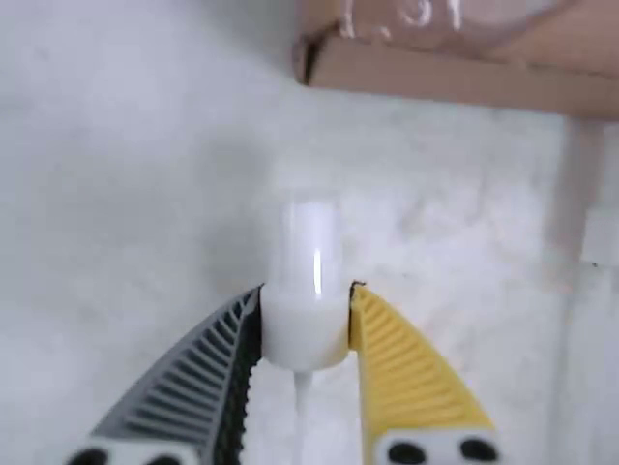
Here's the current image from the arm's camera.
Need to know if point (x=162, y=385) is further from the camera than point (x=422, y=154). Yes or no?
no
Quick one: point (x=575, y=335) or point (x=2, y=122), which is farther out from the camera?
point (x=575, y=335)
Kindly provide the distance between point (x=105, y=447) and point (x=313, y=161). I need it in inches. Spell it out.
four inches
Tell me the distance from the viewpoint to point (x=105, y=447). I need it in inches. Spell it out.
three inches
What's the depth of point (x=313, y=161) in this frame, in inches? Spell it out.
six inches
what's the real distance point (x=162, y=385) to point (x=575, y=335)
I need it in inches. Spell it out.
six inches
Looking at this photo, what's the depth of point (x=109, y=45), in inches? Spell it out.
five inches
